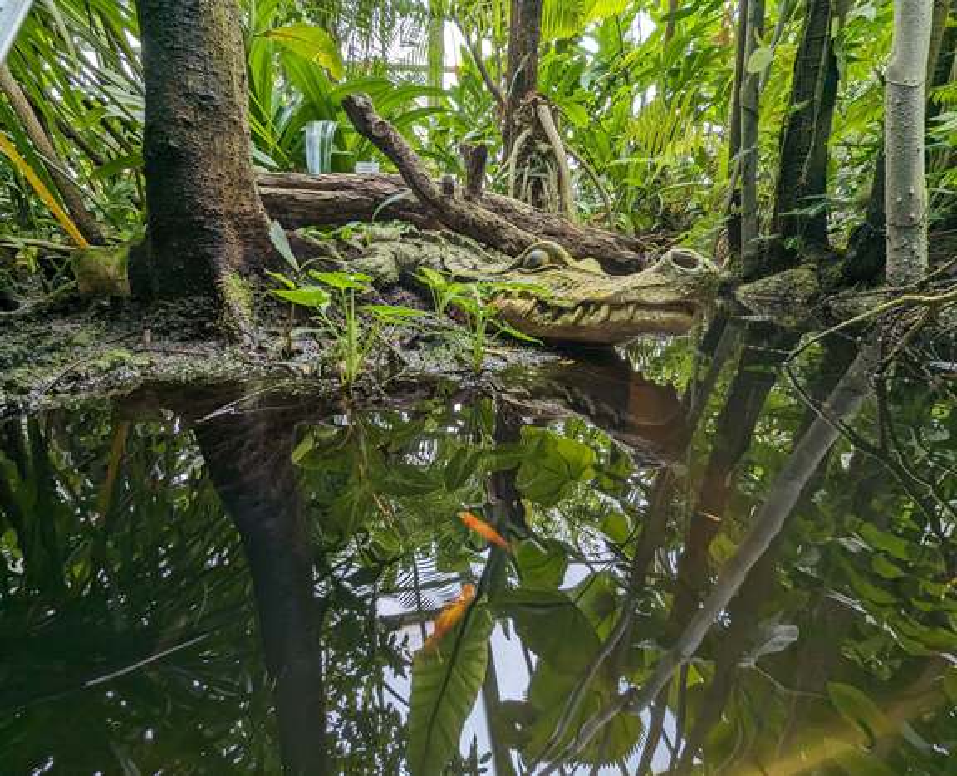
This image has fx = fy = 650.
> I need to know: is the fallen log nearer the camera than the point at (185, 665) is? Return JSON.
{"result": false}
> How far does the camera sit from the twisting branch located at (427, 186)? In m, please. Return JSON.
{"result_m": 2.49}
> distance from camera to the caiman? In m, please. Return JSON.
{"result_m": 2.24}
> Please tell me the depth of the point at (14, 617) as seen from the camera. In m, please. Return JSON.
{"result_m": 0.76}
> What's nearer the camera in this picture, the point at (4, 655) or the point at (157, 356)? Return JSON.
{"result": "point at (4, 655)"}
